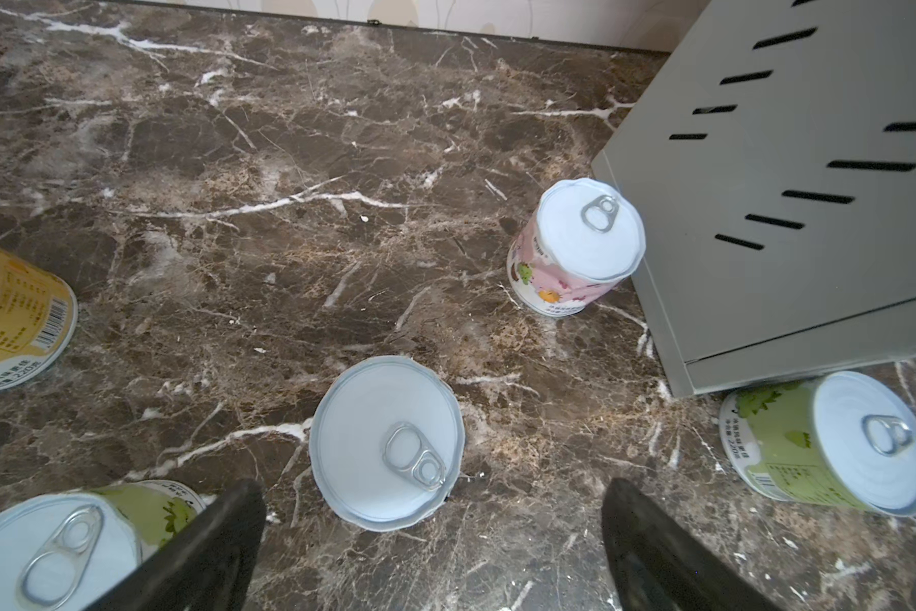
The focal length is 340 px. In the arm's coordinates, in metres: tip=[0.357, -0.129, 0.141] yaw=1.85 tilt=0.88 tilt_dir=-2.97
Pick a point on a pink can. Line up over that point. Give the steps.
Pink can: pixel (579, 247)
Going straight down, the gripper lands at: (407, 487)
Error right in the picture ≈ 0.109 m
Error up in the picture ≈ 0.129 m
Picture right, in the arm's axes = (cos(yaw), sin(yaw)) = (cos(1.85), sin(1.85)) = (-0.276, 0.961)
Picture up, in the arm's axes = (-sin(yaw), cos(yaw)) = (-0.961, -0.276)
Move = error right · picture right + error up · picture up = 0.109 · (-0.276, 0.961) + 0.129 · (-0.961, -0.276) = (-0.154, 0.069) m
New position = tip + move = (0.357, -0.129) + (-0.154, 0.069) = (0.203, -0.060) m
Distance to move = √((-0.154)² + 0.069²) = 0.169 m
Lined up before moving (within 0.02 m)? 0.169 ≥ 0.02, so no
